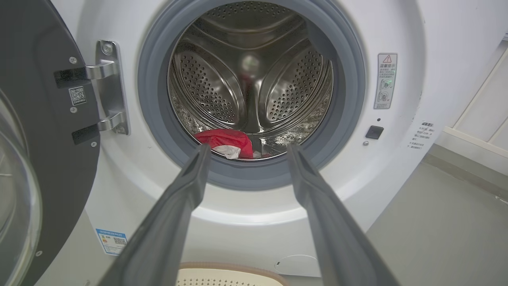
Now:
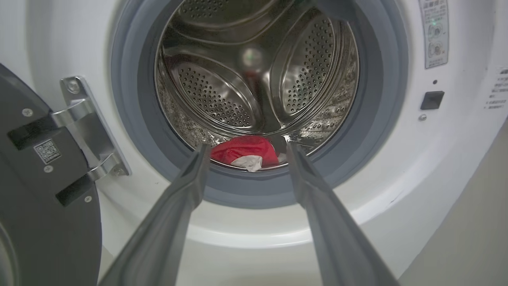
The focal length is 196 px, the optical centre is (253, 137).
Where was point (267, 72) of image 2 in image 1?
[260, 80]
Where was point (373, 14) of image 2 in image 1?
[346, 62]
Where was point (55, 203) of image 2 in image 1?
[69, 139]
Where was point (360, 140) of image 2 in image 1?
[320, 150]
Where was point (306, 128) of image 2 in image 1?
[281, 136]
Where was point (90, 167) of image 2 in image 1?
[100, 119]
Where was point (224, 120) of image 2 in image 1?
[210, 112]
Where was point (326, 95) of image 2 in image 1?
[304, 113]
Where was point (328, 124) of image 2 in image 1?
[299, 137]
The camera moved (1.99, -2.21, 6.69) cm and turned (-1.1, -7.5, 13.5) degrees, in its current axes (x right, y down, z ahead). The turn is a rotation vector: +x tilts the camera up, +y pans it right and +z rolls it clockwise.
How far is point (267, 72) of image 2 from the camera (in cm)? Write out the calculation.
Match in image 1: (260, 80)
Lens distortion: small
Corrected for the turn = (260, 80) rotated by (1.1, 7.5, -13.5) degrees = (272, 72)
Disparity in x = 272 - 267 = 5 px, too small to triangulate
Depth by eye ~ 58.8 cm
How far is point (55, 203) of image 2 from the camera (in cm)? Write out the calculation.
Match in image 1: (69, 139)
Lens distortion: too large to triangulate
Depth by eye ~ 19.9 cm
